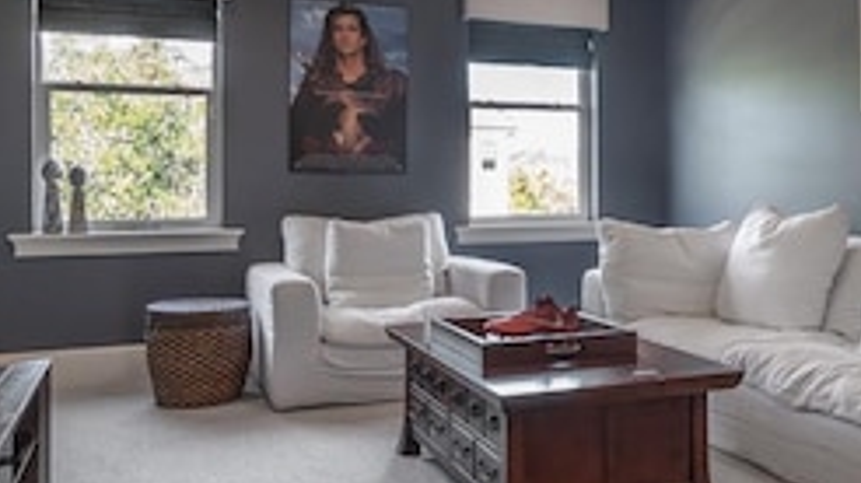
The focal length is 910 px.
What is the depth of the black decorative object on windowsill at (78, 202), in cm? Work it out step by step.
Edges: (76, 163), (78, 233)
Physical span ≈ 35.4 cm
Apparent span = √((78 − 76)² + (233 − 163)²) = 70 px
Depth = focal length × physical span ÷ apparent span = 910 × 35.4 ÷ 70 = 460.2 cm
